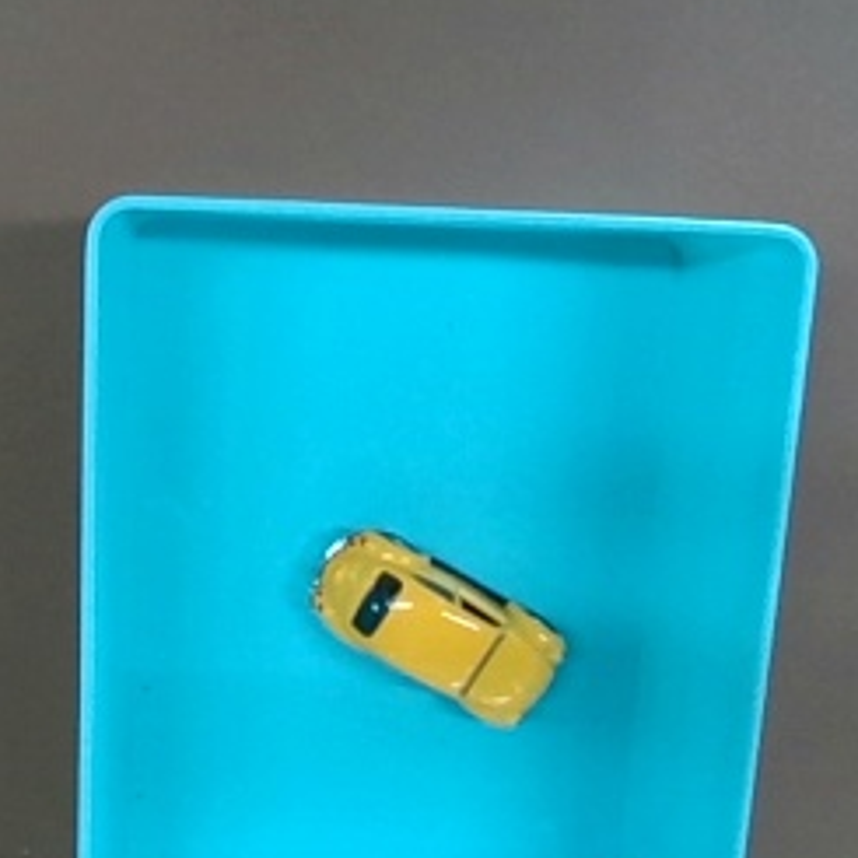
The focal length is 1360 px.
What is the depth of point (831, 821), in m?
0.60
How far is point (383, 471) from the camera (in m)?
0.56
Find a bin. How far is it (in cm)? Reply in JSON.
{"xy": [138, 618], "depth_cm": 56.4}
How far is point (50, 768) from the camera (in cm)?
57.5
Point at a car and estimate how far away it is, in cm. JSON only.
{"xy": [446, 625], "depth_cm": 53.8}
